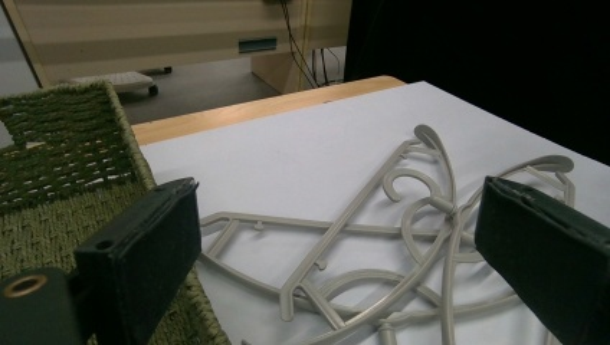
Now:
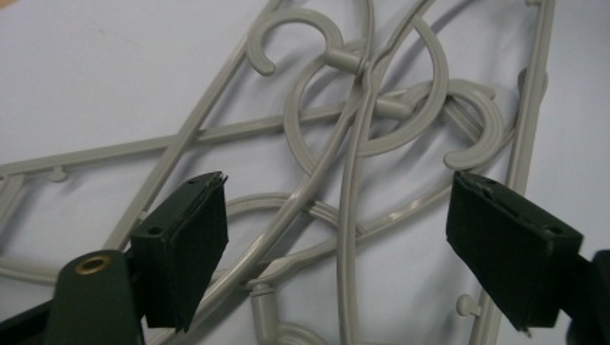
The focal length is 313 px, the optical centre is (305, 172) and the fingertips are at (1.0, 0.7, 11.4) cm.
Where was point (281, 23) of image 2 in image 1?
[402, 175]
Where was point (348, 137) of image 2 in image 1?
[445, 248]
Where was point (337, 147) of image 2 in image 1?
[437, 253]
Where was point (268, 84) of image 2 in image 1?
[385, 207]
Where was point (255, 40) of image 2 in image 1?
[388, 180]
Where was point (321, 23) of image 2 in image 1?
[427, 181]
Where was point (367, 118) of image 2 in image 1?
[458, 240]
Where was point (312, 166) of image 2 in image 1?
[422, 260]
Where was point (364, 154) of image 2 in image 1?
[457, 260]
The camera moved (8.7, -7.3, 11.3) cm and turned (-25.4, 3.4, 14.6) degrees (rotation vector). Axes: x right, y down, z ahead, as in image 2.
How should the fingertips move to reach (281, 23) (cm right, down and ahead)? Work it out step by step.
In image 1: (402, 175)
Lens distortion: small
Without the rotation = (402, 175) rotated by (25.4, -3.4, -14.6) degrees = (370, 4)
Parallax in x = 370 − 281 = 89 px
Pixels from centre = 370 − 305 = 65 px
Depth = (focal length × move right − pixels from centre × move ahead) ÷ parallax = (313 × 8.7 − 65 × 11.3) ÷ 89 = (2723.1 − 734.5) ÷ 89 = 1988.6 ÷ 89 = 22.3 cm
Right of the camera = (x − centre x) × depth ÷ focal length = (281 − 305) × 22.3 ÷ 313 = -1.7 cm
Down from the camera = (y − centre y) × depth ÷ focal length = (23 − 172) × 22.3 ÷ 313 = -10.6 cm
From the fingertips = (right, down, depth) − fingertips = (-1.7, -10.6, 22.3) − (1.0, 0.7, 11.4) = (-2.7, -11.3, 10.9) cm
Between the fingers? no
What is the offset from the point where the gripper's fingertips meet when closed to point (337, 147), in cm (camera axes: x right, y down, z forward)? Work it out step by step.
In image 1: (437, 253)
Lens distortion: small
Without the rotation = (437, 253) rotated by (25.4, -3.4, -14.6) degrees = (415, 80)
Parallax in x = 415 − 337 = 78 px
Pixels from centre = 415 − 305 = 110 px
Depth = (focal length × move right − pixels from centre × move ahead) ÷ parallax = (313 × 8.7 − 110 × 11.3) ÷ 78 = (2723.1 − 1243) ÷ 78 = 1480.1 ÷ 78 = 19.0 cm
Right of the camera = (x − centre x) × depth ÷ focal length = (337 − 305) × 19.0 ÷ 313 = 1.9 cm
Down from the camera = (y − centre y) × depth ÷ focal length = (147 − 172) × 19.0 ÷ 313 = -1.5 cm
From the fingertips = (right, down, depth) − fingertips = (1.9, -1.5, 19.0) − (1.0, 0.7, 11.4) = (0.9, -2.2, 7.6) cm
Between the fingers? no
